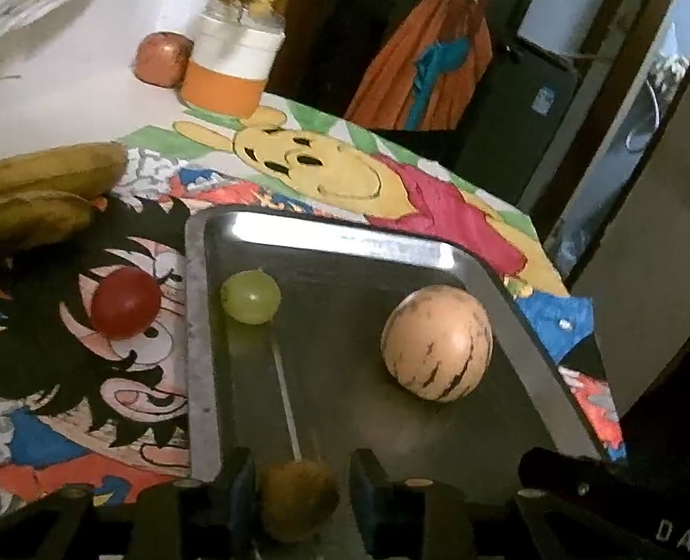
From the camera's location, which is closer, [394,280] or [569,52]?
[394,280]

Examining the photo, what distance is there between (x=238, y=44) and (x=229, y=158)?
121mm

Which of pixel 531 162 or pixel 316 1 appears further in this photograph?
pixel 531 162

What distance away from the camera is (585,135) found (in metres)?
2.16

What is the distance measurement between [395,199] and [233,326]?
25.9 centimetres

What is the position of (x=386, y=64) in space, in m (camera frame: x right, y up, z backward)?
(0.081, 0.396, -0.896)

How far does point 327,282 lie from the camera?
29.9cm

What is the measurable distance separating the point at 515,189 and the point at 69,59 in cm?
180.1

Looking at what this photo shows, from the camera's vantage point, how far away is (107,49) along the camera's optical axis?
0.46 m

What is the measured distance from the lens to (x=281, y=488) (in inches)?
5.69

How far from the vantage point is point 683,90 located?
1296 mm

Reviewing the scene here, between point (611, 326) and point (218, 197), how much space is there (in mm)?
1305

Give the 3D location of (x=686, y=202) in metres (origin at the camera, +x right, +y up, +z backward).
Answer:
(0.907, 0.227, -1.155)

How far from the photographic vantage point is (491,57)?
127.9 centimetres

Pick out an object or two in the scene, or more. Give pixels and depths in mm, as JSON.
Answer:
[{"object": "striped melon", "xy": [437, 344], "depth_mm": 226}, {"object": "metal tray", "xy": [367, 249], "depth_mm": 338}, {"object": "red tomato", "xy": [125, 303], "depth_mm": 196}, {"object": "orange-and-white jar", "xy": [233, 67], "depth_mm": 447}, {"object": "brown kiwi", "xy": [300, 498], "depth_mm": 143}, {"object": "apple", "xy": [161, 58], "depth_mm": 476}]

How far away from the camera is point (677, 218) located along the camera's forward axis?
1.18m

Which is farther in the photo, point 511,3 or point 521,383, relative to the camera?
point 511,3

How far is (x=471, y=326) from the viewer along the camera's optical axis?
0.753 feet
